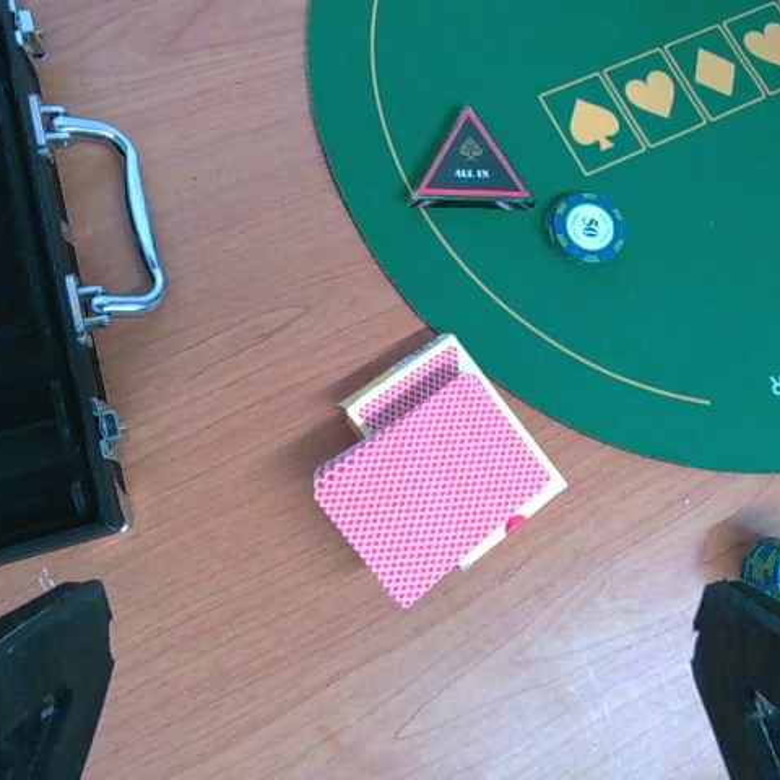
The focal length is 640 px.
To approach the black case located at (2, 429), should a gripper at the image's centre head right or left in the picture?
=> left
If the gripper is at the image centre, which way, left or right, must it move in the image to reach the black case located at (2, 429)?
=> left
